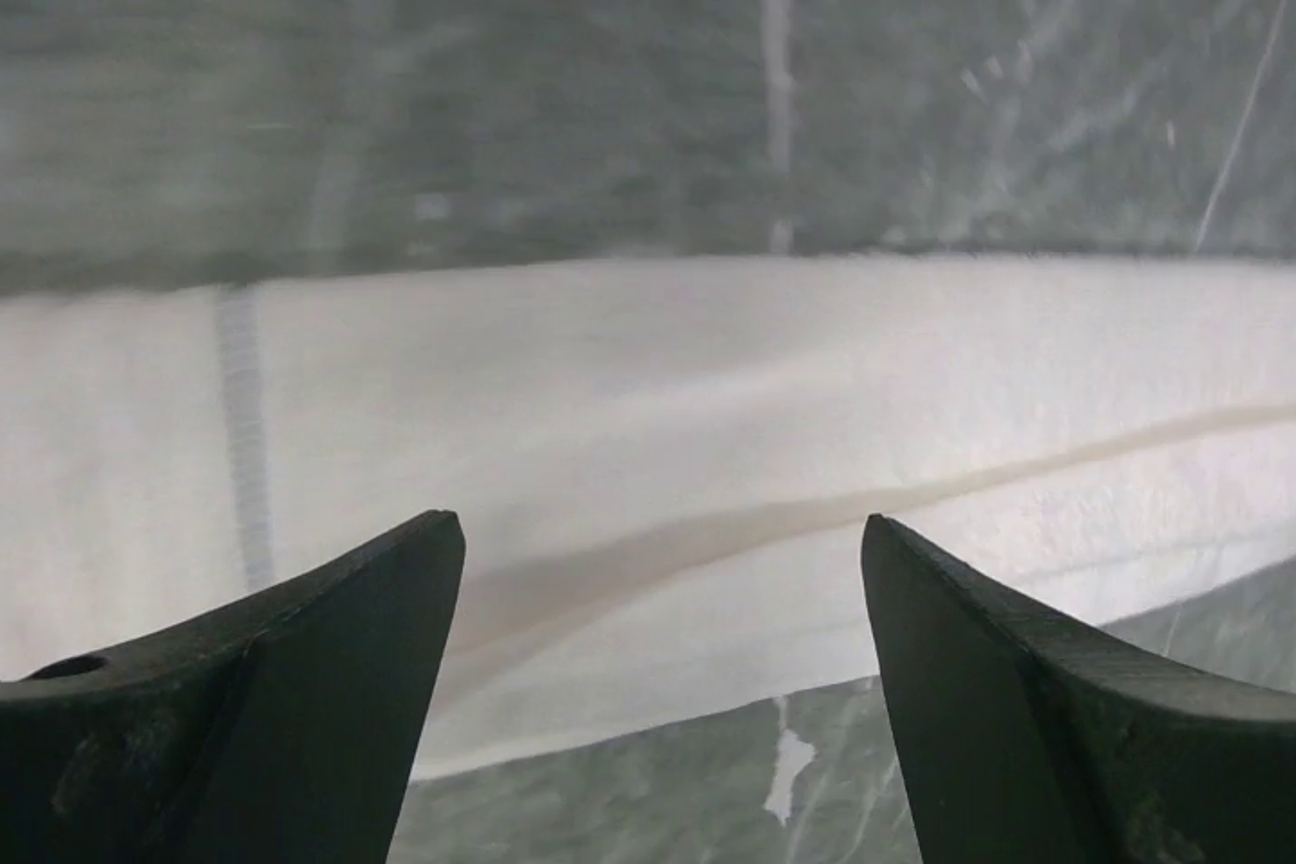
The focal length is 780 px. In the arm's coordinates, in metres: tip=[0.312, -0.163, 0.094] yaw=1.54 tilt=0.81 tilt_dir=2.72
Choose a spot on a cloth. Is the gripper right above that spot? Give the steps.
Cloth: pixel (1134, 423)
Going straight down, the gripper lands at: (563, 455)
Offset right in the image ≈ 0.221 m
Offset up in the image ≈ 0.002 m
Image right, in the arm's axes = (cos(yaw), sin(yaw)) = (cos(1.54), sin(1.54)) = (0.031, 1.000)
Image up, in the arm's axes = (-sin(yaw), cos(yaw)) = (-1.000, 0.031)
Move = offset right · image right + offset up · image up = 0.221 · (0.031, 1.000) + 0.002 · (-1.000, 0.031) = (0.005, 0.221) m
New position = tip + move = (0.312, -0.163) + (0.005, 0.221) = (0.317, 0.058) m
Length of the move = √(0.005² + 0.221²) = 0.221 m
Lined up (within 0.02 m)? 0.221 ≥ 0.02, so no
